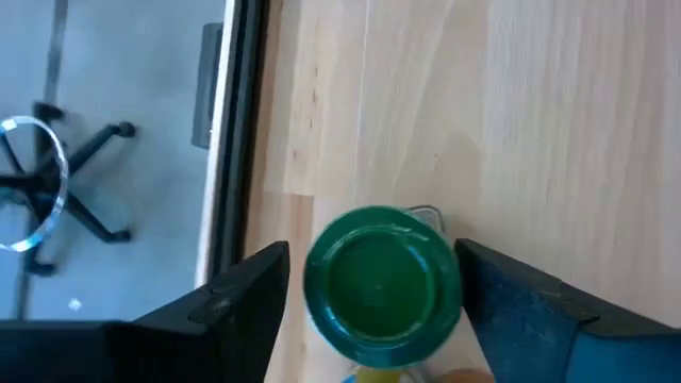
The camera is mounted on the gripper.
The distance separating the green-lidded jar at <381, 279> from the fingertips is two centimetres.
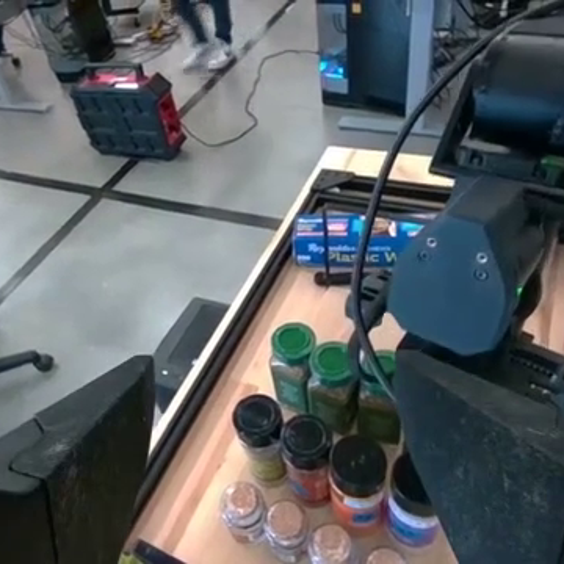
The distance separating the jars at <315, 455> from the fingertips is thirty-three centimetres.
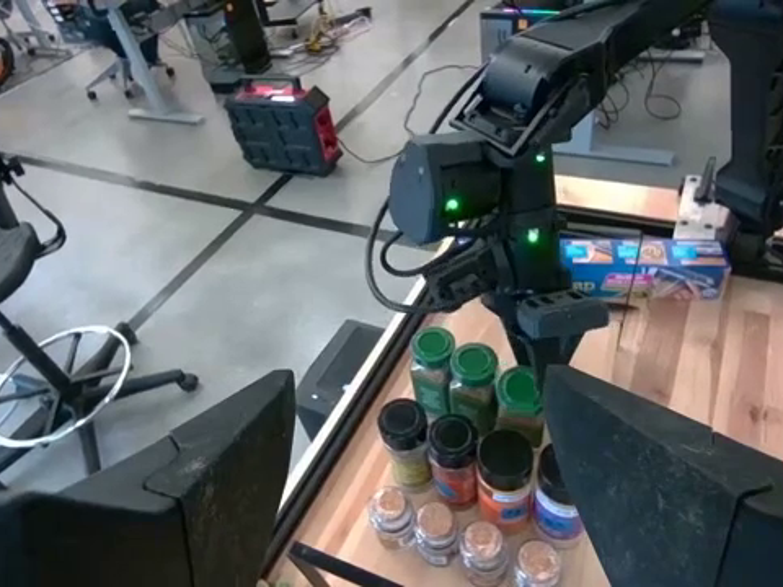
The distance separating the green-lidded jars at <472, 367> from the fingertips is forty centimetres.
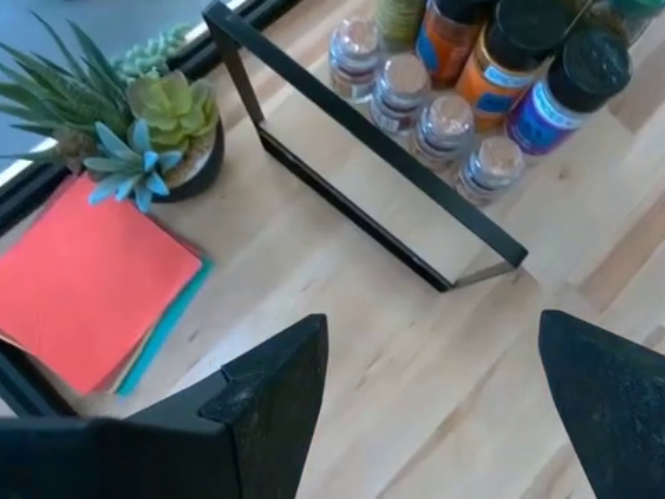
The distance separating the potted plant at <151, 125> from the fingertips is twenty-eight centimetres.
